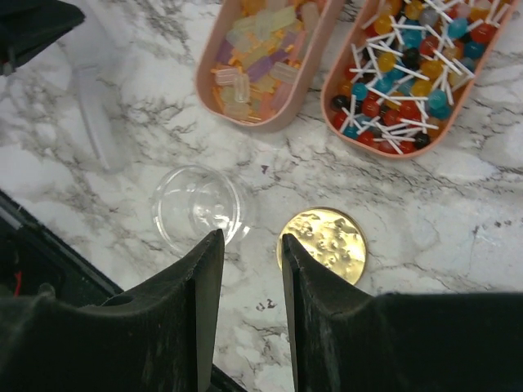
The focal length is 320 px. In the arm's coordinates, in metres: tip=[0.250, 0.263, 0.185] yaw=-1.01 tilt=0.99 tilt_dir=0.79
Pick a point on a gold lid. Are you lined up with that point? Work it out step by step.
Gold lid: at (333, 238)
Where the gripper would land if lowered vertically: (315, 231)
Error right in the image ≈ 0.015 m
Error up in the image ≈ -0.007 m
Image right, in the arm's axes = (cos(yaw), sin(yaw)) = (cos(-1.01), sin(-1.01)) = (0.532, -0.847)
Image up, in the arm's axes = (-sin(yaw), cos(yaw)) = (0.847, 0.532)
Move = error right × image right + error up × image up = 0.015 × (0.532, -0.847) + (-0.007) × (0.847, 0.532) = (0.002, -0.016) m
Target = tip + move = (0.250, 0.263) + (0.002, -0.016) = (0.252, 0.247) m
Length of the move = √(0.002² + (-0.016)²) = 0.016 m
Lined up (within 0.02 m)? 0.016 < 0.02, so yes
